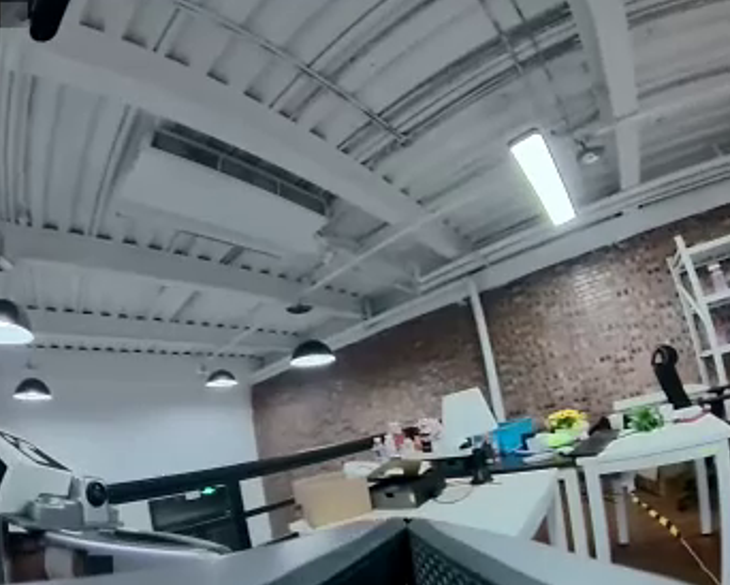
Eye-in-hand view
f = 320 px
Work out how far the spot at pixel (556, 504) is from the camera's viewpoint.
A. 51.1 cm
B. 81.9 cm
B

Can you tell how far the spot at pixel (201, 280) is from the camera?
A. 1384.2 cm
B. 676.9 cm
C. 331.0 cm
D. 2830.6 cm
C

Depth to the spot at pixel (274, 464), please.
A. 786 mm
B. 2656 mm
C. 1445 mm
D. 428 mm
C

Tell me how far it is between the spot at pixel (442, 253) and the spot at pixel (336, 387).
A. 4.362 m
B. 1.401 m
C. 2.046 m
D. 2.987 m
D

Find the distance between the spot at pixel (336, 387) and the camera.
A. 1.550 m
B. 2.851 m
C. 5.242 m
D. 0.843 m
C

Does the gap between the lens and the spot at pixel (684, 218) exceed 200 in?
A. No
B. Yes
A

